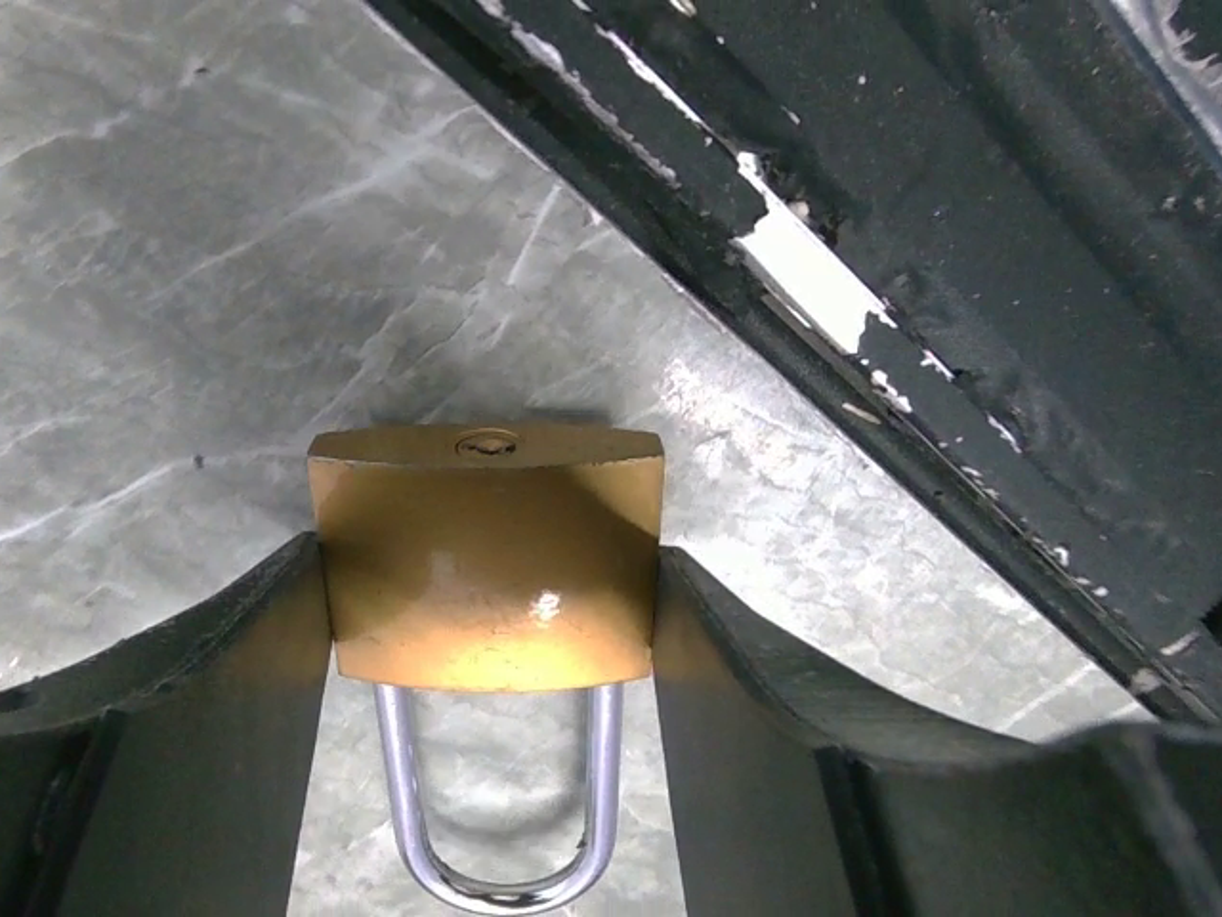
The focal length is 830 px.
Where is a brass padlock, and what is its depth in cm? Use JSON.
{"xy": [487, 524], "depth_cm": 12.7}
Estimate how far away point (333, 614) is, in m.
0.14
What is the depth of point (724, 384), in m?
0.15
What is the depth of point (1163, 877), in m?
0.03
